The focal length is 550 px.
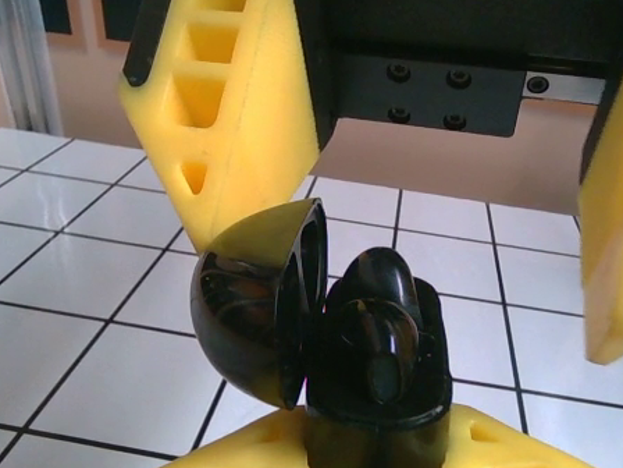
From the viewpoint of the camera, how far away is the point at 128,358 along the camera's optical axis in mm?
385

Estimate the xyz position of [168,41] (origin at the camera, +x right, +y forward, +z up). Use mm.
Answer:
(-26, 104, 36)

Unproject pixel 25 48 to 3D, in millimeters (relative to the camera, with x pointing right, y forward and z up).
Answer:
(-345, 695, 225)

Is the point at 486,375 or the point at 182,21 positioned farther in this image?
the point at 486,375

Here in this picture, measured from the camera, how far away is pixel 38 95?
726mm

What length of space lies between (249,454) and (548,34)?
0.11m

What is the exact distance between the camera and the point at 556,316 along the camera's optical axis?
0.45 m

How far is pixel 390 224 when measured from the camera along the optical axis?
0.56 meters

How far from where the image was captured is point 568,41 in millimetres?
126

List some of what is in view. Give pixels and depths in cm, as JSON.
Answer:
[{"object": "black charging case", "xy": [373, 440], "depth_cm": 6.6}]

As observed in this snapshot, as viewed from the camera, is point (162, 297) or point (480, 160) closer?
point (162, 297)

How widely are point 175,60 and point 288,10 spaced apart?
0.086 feet

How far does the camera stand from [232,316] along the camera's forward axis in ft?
0.23

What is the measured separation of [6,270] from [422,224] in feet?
1.24

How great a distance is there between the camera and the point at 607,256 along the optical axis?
0.09 m

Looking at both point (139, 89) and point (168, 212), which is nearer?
point (139, 89)

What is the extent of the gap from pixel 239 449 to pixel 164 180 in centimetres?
4.7

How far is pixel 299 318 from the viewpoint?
0.08 metres
